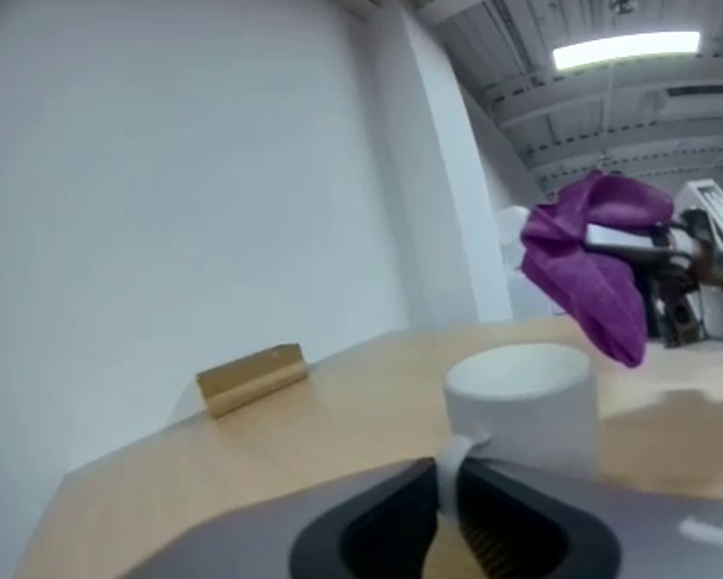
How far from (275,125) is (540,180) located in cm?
478.0

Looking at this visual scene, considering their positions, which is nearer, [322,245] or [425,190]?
[322,245]

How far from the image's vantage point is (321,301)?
2.681 ft

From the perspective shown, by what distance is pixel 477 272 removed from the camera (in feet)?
3.351

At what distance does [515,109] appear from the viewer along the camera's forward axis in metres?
2.376

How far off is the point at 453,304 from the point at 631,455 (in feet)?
3.251

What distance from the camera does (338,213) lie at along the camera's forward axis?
0.927m

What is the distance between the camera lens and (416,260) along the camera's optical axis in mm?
1164

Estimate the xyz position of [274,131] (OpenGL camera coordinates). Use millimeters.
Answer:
(-300, 512, -801)

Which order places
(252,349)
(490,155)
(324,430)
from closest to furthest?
(324,430) < (252,349) < (490,155)

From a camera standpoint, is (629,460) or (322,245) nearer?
(629,460)

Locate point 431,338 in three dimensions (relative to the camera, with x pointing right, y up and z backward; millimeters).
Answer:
(187, -129, -649)

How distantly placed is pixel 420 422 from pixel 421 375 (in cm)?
15.3

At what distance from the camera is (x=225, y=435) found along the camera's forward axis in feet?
1.194

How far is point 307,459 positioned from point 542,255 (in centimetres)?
30.2

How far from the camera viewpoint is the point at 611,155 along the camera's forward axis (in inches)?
103.11

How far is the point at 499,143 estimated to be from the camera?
8.680 ft

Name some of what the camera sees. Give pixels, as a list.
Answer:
- handle [453,452]
